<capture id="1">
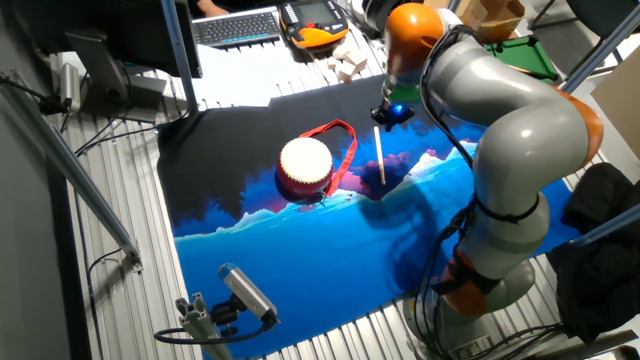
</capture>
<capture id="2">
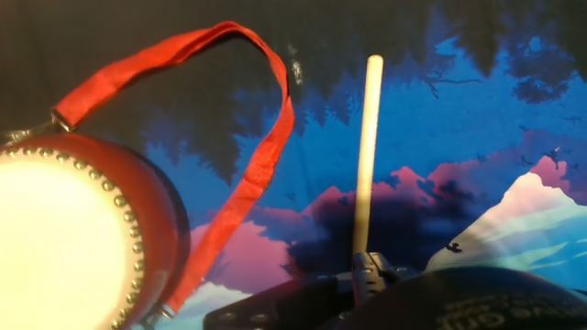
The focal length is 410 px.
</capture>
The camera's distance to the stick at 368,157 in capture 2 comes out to 42.1 centimeters.
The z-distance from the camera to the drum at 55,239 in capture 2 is 31.0 centimeters.
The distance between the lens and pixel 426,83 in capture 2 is 41.5 centimeters.
